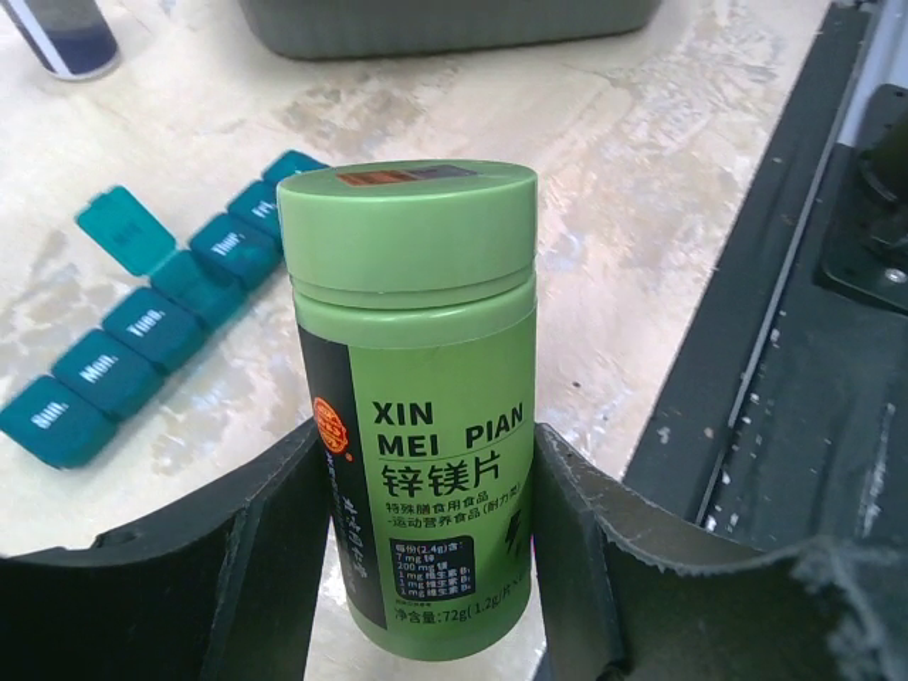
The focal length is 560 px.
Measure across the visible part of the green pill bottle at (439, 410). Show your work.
Physical size ≈ 4.4 cm
Endpoints: (314, 410), (532, 410)
Size in the image = 532 − 314 = 218 px
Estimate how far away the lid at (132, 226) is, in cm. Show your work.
Physical size ≈ 2.7 cm
Endpoints: (108, 251), (148, 211)
Size in the image = √((148 − 108)² + (251 − 211)²) = 57 px
Distance = focal length × physical size / size in the image = 560 × 2.7 / 57 = 26.5 cm
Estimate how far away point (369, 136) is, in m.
0.361
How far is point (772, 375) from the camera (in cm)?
28.2
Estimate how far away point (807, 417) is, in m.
0.270
